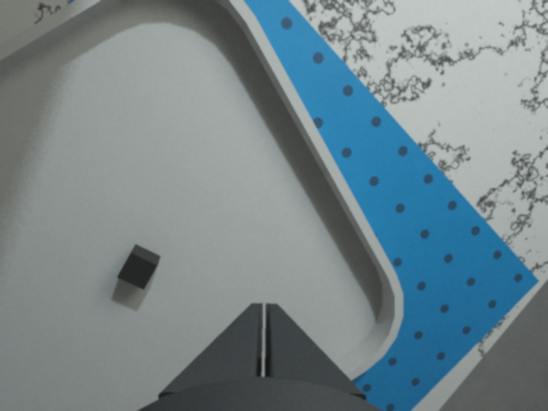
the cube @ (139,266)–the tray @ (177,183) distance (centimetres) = 6
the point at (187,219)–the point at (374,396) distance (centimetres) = 21
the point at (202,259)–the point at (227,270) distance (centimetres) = 2
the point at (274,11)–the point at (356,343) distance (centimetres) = 24
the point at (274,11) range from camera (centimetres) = 26
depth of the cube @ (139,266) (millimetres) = 259
